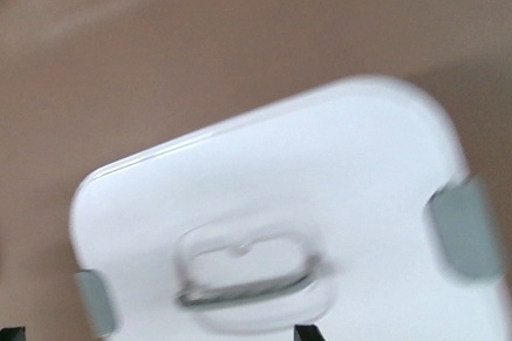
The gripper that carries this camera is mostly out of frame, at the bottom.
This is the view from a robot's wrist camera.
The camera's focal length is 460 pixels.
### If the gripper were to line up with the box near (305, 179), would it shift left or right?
From what I can see, right.

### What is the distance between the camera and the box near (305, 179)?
The depth is 334 mm.

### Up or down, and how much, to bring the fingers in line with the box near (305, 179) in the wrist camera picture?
Jog 32 mm up.

